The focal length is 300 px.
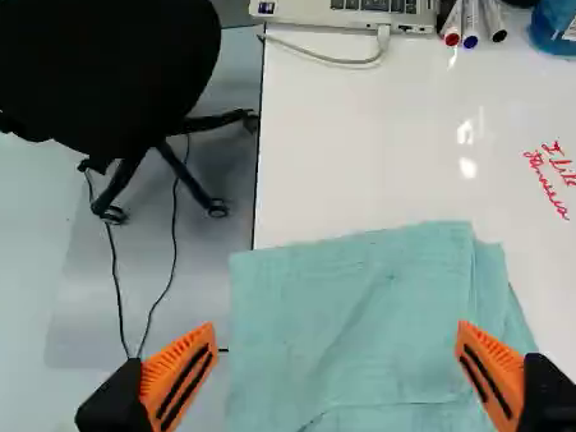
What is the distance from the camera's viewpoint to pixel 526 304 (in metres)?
0.24

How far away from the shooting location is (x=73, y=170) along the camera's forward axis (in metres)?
1.39

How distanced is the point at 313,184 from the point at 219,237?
901mm

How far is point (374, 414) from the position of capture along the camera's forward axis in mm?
216

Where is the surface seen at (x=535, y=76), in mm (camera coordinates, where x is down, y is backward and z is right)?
(-165, -341, 288)

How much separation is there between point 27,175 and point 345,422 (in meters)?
1.63

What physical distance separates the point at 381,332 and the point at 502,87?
1.032 feet

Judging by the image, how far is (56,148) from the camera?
1.45m

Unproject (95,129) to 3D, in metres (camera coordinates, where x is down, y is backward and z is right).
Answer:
(-0.171, -0.728, -0.391)

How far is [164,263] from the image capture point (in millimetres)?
1165

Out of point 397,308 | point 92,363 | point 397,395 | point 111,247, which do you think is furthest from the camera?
point 111,247

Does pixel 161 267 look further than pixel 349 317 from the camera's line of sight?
Yes

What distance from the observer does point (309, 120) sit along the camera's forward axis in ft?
1.16

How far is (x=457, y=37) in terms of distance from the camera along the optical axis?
0.36 m

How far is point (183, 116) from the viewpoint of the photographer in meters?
0.81

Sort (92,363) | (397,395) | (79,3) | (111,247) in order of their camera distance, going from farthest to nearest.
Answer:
(111,247) > (92,363) > (79,3) > (397,395)

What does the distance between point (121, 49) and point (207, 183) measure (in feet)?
1.79

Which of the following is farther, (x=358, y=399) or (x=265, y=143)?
(x=265, y=143)

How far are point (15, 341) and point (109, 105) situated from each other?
963 mm

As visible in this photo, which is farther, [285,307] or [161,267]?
[161,267]

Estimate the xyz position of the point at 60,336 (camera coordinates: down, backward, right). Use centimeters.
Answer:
(41.8, -111.9, -77.2)

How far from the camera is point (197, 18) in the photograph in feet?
2.60

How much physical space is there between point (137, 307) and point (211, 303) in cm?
25.7
